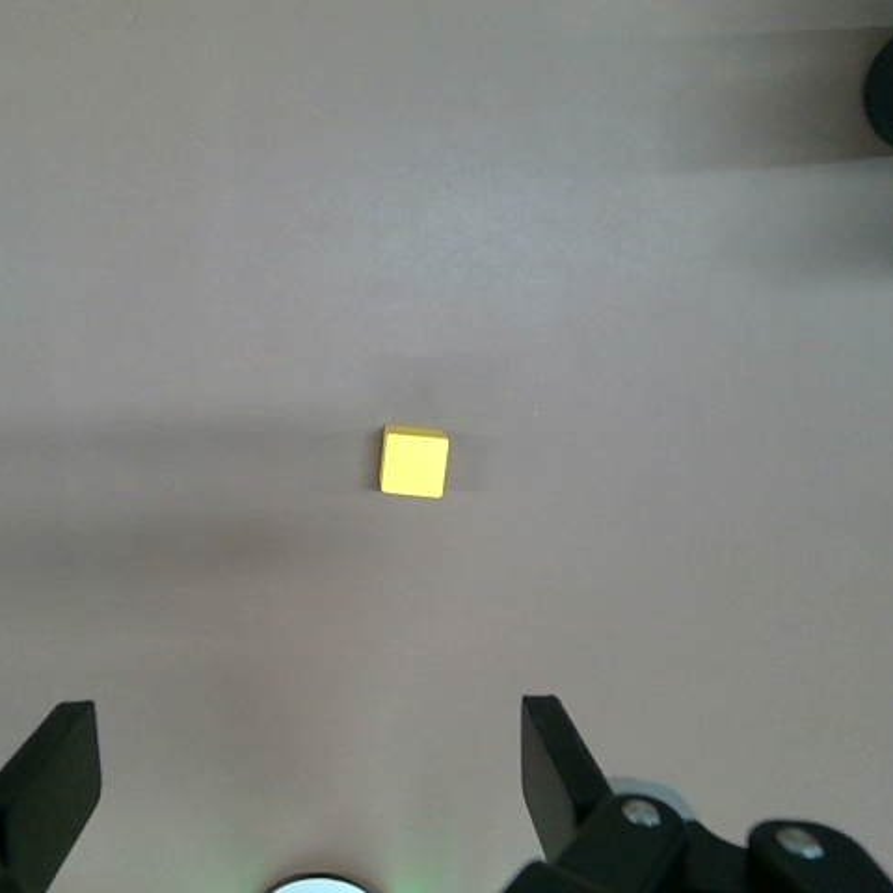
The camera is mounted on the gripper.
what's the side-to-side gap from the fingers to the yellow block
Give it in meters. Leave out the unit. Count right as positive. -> 0.059
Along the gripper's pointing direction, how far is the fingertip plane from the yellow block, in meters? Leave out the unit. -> 0.417
